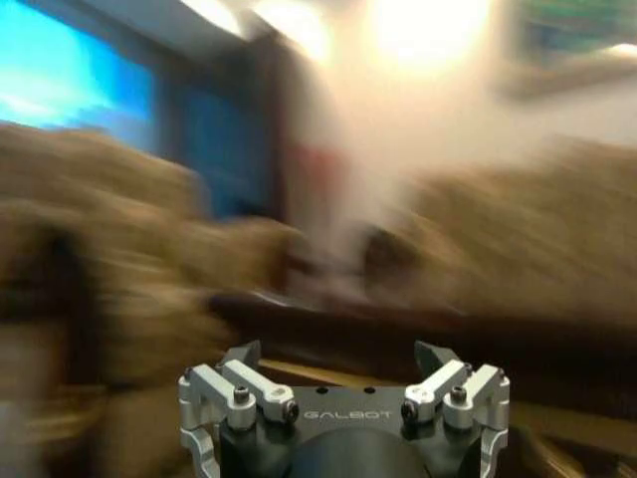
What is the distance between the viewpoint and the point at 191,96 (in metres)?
3.250

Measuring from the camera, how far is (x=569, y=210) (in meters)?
1.380

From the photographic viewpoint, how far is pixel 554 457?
0.387m

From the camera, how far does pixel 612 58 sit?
5.186 feet

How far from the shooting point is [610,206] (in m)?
1.331

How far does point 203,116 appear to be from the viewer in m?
3.232

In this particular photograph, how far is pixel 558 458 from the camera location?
0.385 metres
